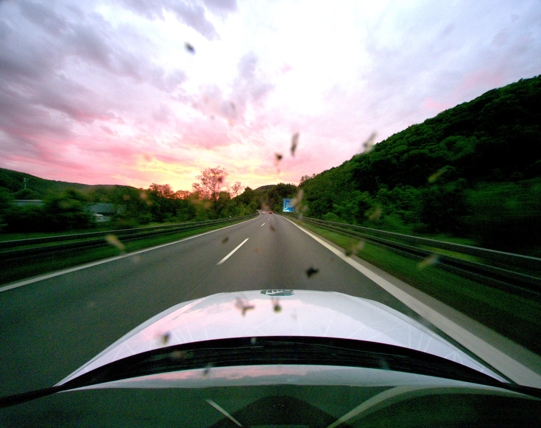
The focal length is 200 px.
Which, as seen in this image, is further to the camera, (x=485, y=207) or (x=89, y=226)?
(x=89, y=226)

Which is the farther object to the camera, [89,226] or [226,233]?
[89,226]

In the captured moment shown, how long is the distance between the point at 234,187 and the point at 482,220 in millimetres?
47610

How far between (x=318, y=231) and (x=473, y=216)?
7.82 m

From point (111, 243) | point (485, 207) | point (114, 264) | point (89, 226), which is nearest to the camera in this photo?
point (114, 264)

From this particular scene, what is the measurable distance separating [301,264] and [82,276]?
227 inches

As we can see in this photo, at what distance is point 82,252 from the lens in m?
7.09

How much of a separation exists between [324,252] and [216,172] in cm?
4480

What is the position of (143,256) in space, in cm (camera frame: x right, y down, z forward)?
(-503, 165, 777)

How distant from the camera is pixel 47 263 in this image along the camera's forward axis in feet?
18.7

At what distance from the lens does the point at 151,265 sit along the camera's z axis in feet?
20.3

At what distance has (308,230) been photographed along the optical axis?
16796 mm

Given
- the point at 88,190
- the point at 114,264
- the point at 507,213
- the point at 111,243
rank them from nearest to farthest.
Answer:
the point at 114,264, the point at 111,243, the point at 507,213, the point at 88,190

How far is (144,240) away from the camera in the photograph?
33.7ft

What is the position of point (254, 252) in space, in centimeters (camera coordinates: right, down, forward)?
(-76, 154, 788)

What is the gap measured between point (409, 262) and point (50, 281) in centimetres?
851

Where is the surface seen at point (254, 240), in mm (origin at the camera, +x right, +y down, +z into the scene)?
(-1141, 1568, 11524)

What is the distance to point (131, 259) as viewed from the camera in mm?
7132

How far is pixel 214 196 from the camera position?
49.5 m

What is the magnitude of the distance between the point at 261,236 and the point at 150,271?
8.31 metres

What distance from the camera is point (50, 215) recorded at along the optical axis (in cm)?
4835

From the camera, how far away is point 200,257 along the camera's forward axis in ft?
23.7

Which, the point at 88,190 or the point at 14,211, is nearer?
the point at 14,211
